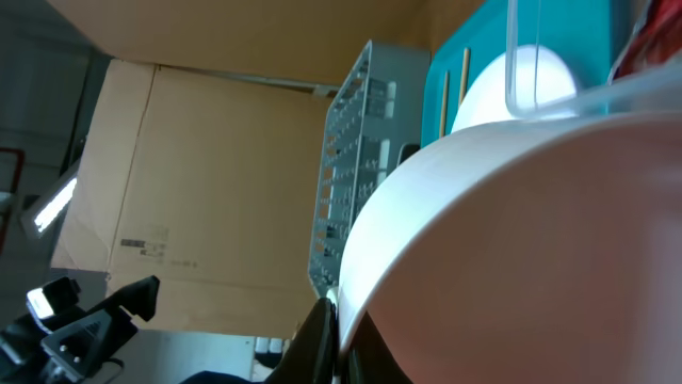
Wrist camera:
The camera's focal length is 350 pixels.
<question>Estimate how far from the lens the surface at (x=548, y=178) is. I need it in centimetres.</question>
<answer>11.3 centimetres</answer>
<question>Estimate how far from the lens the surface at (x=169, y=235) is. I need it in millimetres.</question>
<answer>1035 millimetres</answer>
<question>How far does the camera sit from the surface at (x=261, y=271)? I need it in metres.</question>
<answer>1.072 metres</answer>
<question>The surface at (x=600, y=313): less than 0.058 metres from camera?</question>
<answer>no</answer>
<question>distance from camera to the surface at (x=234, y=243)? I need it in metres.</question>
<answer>1.066 metres</answer>
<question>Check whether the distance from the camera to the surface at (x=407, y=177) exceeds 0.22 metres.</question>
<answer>no</answer>
